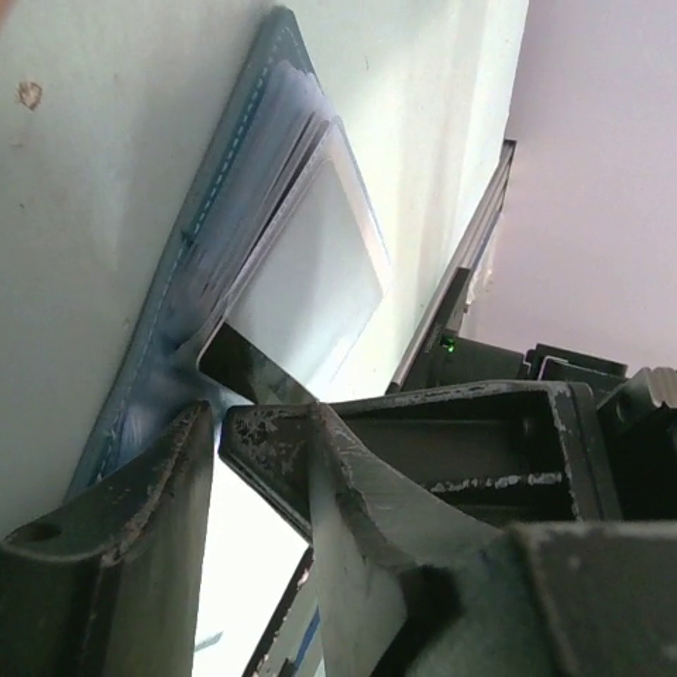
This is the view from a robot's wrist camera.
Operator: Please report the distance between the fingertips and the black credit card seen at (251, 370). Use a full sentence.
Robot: Right now, the black credit card seen at (251, 370) is 11mm from the gripper tips.
